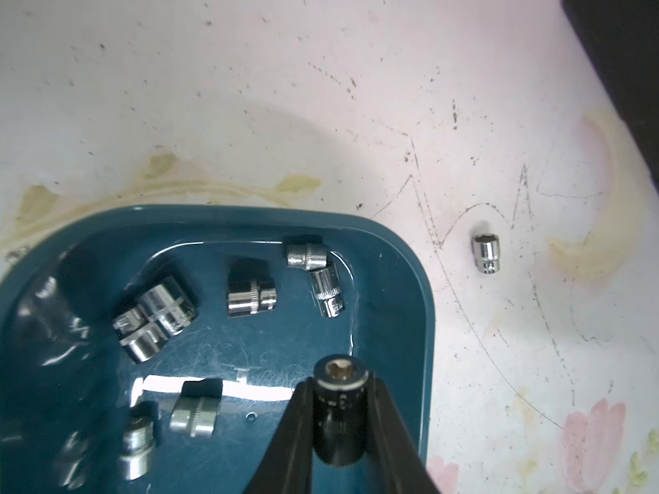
Relative to the camera, the dark socket at (x=338, y=415) sits at a depth of 8.3cm.
Relative to the camera, the spot at (x=568, y=126) sits at a depth of 23.3cm.
Relative to the camera, the spot at (x=292, y=46) sits at a depth of 16.4cm.
